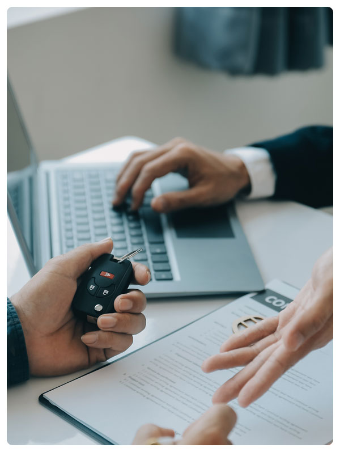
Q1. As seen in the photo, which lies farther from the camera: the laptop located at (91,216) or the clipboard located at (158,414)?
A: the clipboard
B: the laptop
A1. B

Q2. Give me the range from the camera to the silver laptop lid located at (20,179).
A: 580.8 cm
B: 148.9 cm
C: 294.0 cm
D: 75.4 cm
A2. D

